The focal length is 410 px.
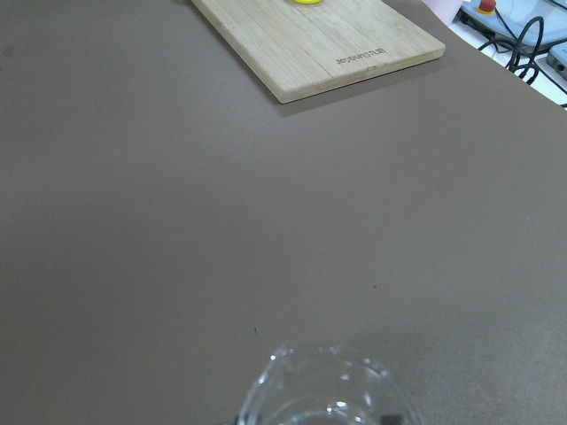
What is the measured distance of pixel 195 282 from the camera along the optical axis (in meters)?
0.300

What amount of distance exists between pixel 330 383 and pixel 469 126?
0.324 metres

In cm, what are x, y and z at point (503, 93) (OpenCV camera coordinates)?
(26.1, -14.1, 48.7)

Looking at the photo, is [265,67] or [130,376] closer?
[130,376]

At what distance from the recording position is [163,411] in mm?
244

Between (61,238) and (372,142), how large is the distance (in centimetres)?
29.2

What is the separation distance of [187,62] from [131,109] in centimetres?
10.2

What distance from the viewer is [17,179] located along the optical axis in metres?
0.348

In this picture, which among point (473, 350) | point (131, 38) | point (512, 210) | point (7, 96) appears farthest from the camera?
point (131, 38)

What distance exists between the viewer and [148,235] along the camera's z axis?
0.322m

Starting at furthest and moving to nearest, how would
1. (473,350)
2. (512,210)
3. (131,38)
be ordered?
(131,38) → (512,210) → (473,350)

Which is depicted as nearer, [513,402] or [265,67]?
[513,402]

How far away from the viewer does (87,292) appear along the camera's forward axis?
0.288 m

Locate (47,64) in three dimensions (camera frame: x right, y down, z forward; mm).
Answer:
(-265, -165, 456)

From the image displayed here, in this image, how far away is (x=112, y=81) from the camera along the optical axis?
1.460 feet

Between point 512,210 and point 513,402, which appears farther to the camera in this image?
point 512,210

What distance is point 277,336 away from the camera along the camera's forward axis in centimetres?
27.9

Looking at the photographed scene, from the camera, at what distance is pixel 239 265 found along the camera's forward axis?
0.311 meters

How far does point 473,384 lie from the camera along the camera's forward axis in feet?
0.879

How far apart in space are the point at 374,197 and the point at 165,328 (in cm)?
20.5

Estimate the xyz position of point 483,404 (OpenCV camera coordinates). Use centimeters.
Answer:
(12.7, 12.3, 26.0)

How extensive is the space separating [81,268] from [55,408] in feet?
0.315

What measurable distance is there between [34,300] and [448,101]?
0.447m
